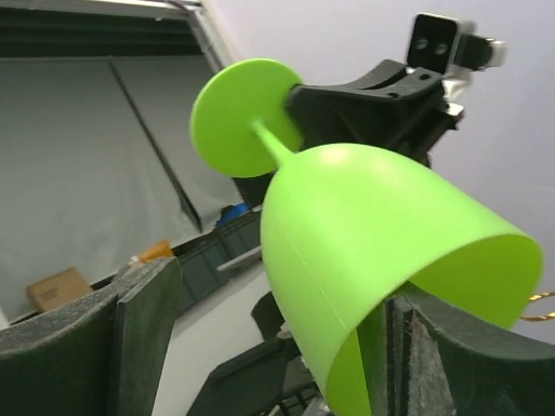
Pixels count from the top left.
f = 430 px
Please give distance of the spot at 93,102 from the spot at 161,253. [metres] approximately 1.168 metres
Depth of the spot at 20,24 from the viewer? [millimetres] approximately 2486 millimetres
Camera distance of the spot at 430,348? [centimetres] approximately 7.5 centimetres
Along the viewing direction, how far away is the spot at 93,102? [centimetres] approximately 297.6 centimetres
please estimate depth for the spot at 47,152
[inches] approximately 102.1 inches
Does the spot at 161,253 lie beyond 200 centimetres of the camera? yes
